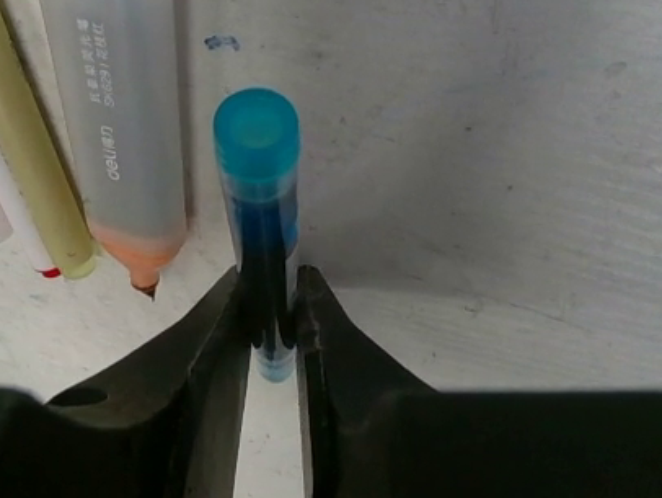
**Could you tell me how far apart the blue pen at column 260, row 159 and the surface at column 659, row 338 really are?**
Around 3.7 in, point to point.

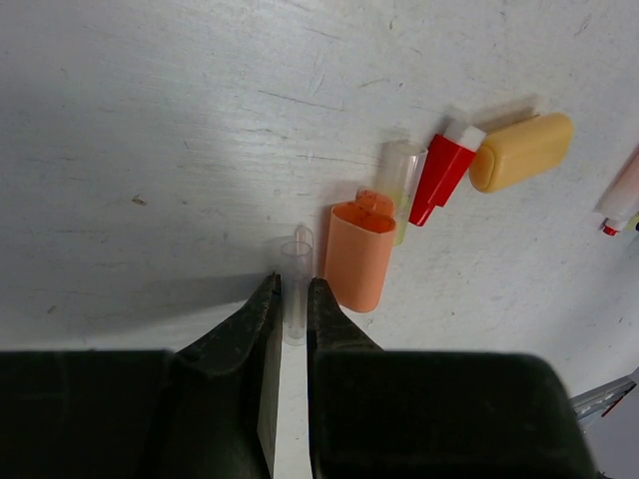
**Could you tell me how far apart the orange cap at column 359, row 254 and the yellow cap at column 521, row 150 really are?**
Around 2.9 in, point to point.

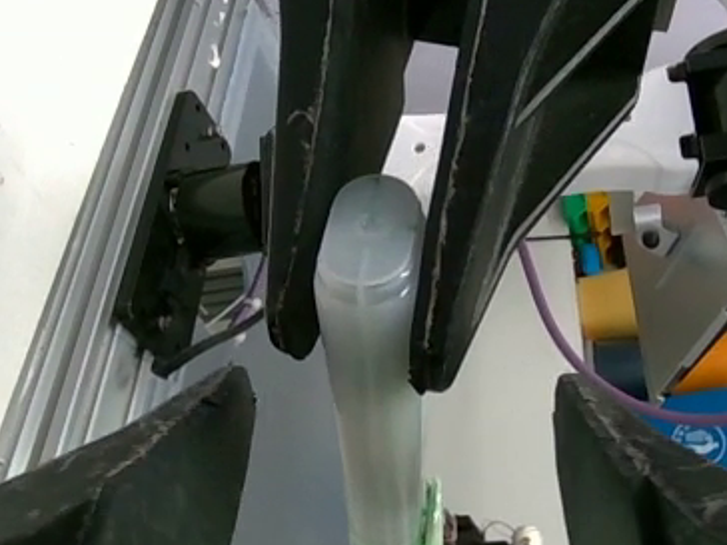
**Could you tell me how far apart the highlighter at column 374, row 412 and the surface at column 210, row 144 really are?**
Around 20.2 in, point to point.

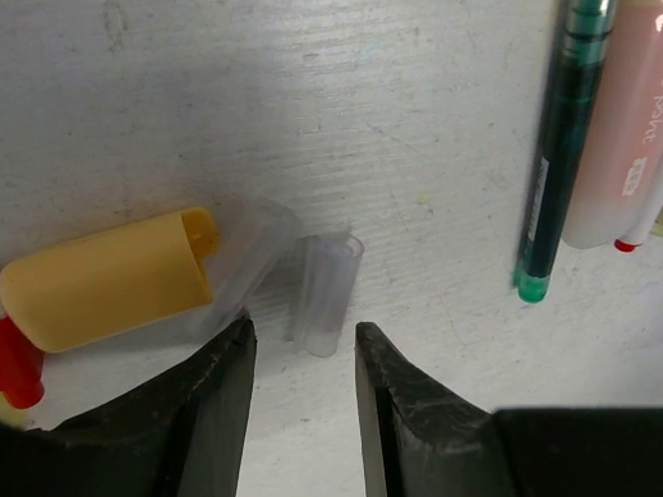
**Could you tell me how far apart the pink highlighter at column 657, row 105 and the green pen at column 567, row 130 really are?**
Around 0.8 in, point to point.

